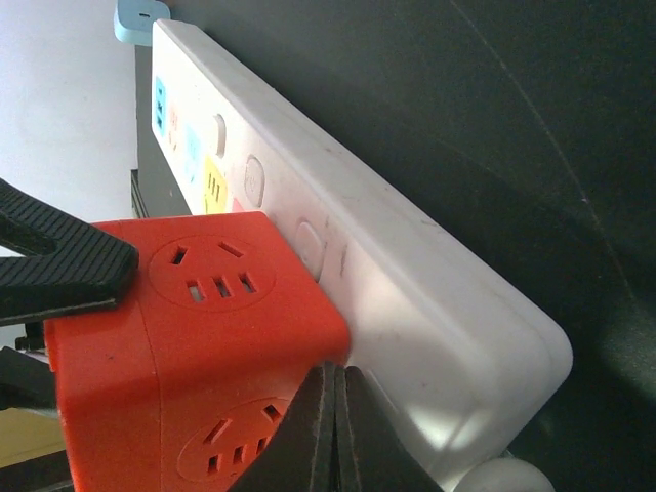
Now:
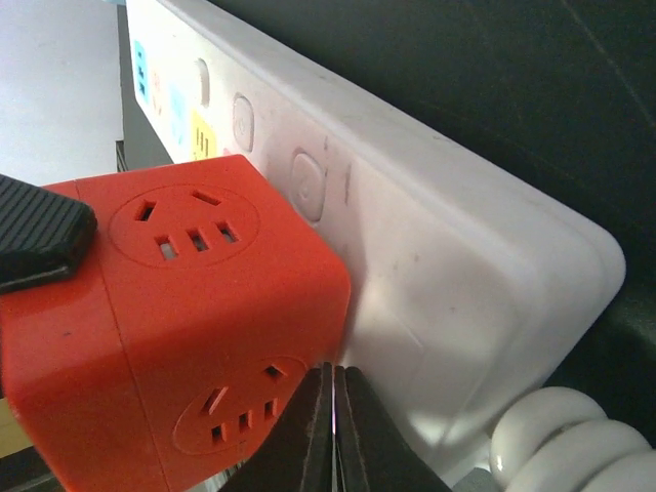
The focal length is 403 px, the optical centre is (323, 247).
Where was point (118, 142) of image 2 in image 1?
[133, 171]
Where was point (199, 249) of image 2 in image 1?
moved
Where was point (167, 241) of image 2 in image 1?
moved
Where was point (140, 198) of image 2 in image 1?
moved
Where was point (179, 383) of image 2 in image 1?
moved
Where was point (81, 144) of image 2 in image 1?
[98, 173]
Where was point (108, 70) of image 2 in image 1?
[125, 105]
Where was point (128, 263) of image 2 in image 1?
moved
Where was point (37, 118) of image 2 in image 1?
[58, 150]
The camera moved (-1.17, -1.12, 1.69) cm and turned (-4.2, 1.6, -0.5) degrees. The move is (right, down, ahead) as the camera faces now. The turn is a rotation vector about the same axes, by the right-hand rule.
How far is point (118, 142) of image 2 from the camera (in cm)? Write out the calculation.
Match in image 1: (133, 171)
Lens distortion: small
With the camera's turn undone = (133, 171) rotated by (4.2, -1.6, 0.5) degrees = (116, 137)
Parallax in y = 137 − 142 = -5 px, too small to triangulate
Depth ≈ 67.2 cm
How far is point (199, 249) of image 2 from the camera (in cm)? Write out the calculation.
Match in image 1: it moved, so can't triangulate
Depth ≈ 8.0 cm
